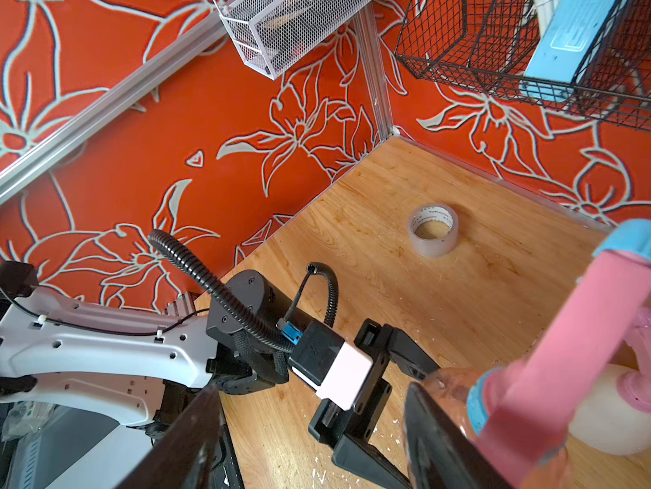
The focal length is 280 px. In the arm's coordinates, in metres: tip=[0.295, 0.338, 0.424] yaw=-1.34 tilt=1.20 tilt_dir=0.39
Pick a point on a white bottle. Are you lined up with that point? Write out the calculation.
White bottle: pixel (611, 419)
Going straight down, the gripper lands at: (421, 471)
Offset right in the picture ~ 0.197 m
Offset up in the picture ~ 0.032 m
Picture right, in the arm's axes = (cos(yaw), sin(yaw)) = (cos(-1.34), sin(-1.34)) = (0.229, -0.973)
Picture up, in the arm's axes = (-sin(yaw), cos(yaw)) = (0.973, 0.229)
Move = offset right * picture right + offset up * picture up = 0.197 * (0.229, -0.973) + 0.032 * (0.973, 0.229) = (0.076, -0.184) m
Target = tip + move = (0.295, 0.338) + (0.076, -0.184) = (0.371, 0.154) m
Length of the move = sqrt(0.076**2 + (-0.184)**2) = 0.199 m
Lined up (within 0.02 m)? 0.199 >= 0.02, so no
